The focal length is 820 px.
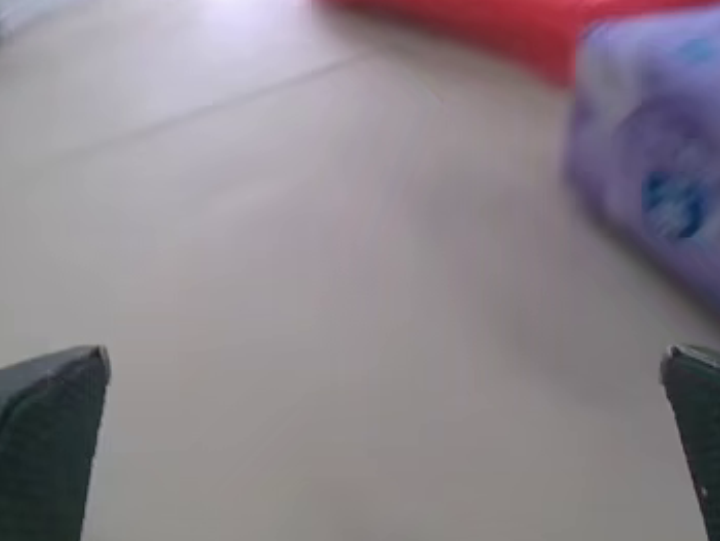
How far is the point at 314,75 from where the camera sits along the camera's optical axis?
404 millimetres

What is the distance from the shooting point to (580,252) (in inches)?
10.88

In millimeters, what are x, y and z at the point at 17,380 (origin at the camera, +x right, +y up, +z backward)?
(-34, -11, -79)

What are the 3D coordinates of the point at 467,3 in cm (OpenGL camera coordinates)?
(5.3, 13.3, -42.3)

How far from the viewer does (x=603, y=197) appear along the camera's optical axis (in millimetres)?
279

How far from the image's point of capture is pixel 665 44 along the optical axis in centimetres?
26.1

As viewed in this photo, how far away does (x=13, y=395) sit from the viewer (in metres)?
0.074

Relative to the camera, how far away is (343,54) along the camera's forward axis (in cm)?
42.7

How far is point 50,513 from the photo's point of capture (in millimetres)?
76

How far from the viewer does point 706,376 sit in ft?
0.312

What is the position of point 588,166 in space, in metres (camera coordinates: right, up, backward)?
(0.076, 0.034, -0.280)

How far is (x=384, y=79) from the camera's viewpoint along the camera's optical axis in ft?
1.305
